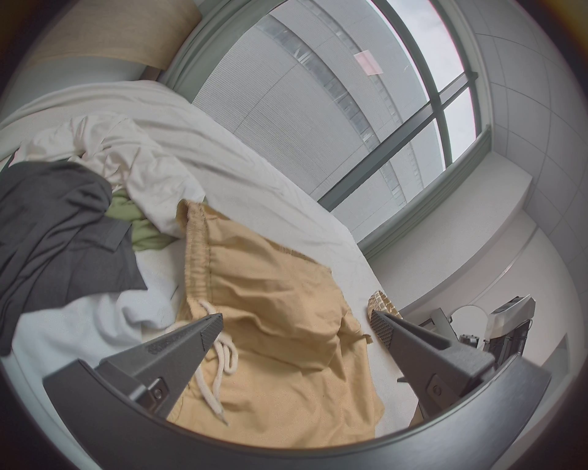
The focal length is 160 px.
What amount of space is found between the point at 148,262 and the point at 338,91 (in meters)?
1.40

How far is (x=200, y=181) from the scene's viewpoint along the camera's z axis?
317mm

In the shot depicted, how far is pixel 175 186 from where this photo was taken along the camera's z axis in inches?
8.53

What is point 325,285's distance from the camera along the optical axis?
1.439 ft

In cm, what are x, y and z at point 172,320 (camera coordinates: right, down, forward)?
(-13.2, 9.3, 13.4)

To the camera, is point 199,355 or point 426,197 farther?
point 426,197

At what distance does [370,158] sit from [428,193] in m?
0.86

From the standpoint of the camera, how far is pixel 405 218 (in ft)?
5.22

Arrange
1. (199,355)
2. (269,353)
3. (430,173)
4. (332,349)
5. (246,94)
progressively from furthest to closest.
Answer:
(430,173), (246,94), (332,349), (269,353), (199,355)

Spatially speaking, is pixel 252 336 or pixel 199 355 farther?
pixel 252 336

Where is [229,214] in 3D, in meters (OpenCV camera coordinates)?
(-0.139, -0.045, 0.331)

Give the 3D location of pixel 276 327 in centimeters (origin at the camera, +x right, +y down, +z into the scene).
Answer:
(-2.1, 11.1, 17.4)

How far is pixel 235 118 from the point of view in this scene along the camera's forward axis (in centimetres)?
87.5

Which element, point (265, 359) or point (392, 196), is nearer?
point (265, 359)

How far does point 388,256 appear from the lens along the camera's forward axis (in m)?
1.85

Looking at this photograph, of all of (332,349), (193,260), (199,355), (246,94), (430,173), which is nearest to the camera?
(199,355)

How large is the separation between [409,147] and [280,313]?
1788 mm

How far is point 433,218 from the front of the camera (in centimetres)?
159.4

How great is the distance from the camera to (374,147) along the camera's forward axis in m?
1.24

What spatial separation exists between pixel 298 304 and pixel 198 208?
0.19 meters

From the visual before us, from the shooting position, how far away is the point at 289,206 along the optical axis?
2.173 feet

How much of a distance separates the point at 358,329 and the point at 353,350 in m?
0.07

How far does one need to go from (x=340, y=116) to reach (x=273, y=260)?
129.6cm
